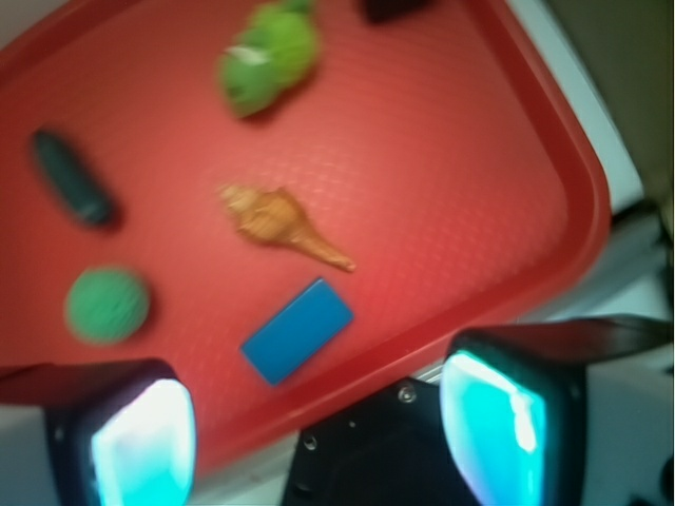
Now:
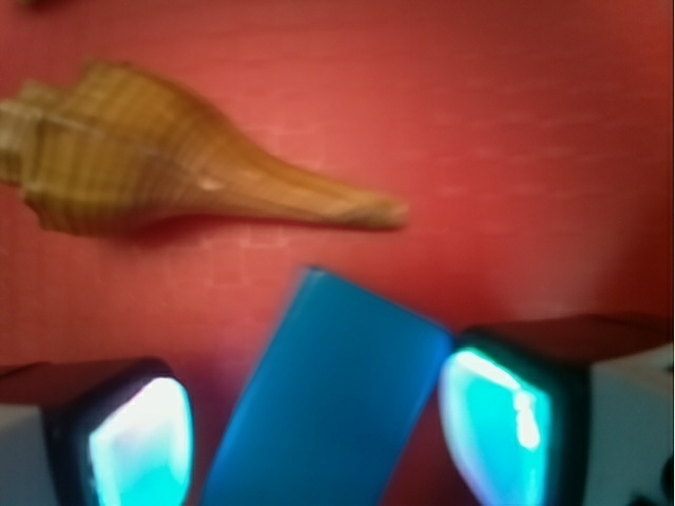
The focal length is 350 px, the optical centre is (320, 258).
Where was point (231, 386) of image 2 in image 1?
[274, 307]
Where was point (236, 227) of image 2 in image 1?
[295, 252]
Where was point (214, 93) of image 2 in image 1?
[303, 201]
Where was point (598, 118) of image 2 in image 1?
[442, 257]
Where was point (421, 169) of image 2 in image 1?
[367, 254]
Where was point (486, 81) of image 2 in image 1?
[402, 231]
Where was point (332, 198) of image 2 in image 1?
[331, 255]
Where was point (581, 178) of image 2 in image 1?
[426, 277]
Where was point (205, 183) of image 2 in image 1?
[293, 240]
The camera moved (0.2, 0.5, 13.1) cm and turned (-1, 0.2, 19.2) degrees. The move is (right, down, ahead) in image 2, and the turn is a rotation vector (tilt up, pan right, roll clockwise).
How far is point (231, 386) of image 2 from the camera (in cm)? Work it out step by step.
Same point in image 1: (274, 307)
Lens distortion: small
Corrected for the turn = (274, 307) rotated by (1, -0.2, -19.2) degrees = (291, 313)
Disparity in y = 313 − 386 = -73 px
Pixels from centre = 313 − 258 = 55 px
Depth = (focal length × move down − pixels from centre × move ahead) ÷ disparity = (350 × 0.5 − 55 × 13.1) ÷ (-73) = (175 − 720.5) ÷ (-73) = -545.5 ÷ (-73) = 7.5 cm
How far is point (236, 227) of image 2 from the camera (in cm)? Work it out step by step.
Same point in image 1: (295, 252)
Lens distortion: small
Corrected for the turn = (295, 252) rotated by (1, -0.2, -19.2) degrees = (292, 255)
Disparity in x = 292 − 236 = 56 px
Pixels from centre = 292 − 320 = -28 px
Depth = (focal length × move right − pixels from centre × move ahead) ÷ disparity = (350 × 0.2 − (-28) × 13.1) ÷ 56 = (70 − (-366.8)) ÷ 56 = 436.8 ÷ 56 = 7.8 cm
